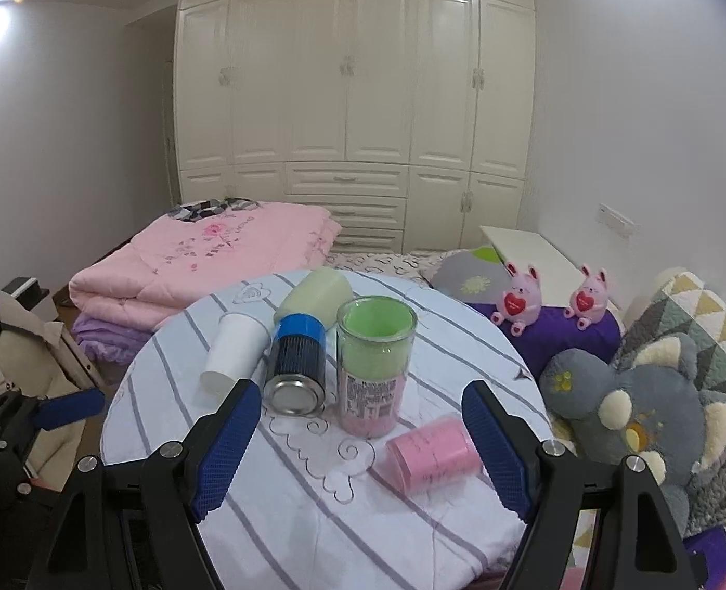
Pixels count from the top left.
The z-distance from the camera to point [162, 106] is 257.0 centimetres.
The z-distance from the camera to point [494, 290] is 112.2 centimetres.
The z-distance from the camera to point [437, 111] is 167.4 centimetres.
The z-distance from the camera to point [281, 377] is 30.0 centimetres.
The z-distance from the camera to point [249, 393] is 10.4 centimetres.
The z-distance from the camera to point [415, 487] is 22.5 centimetres.
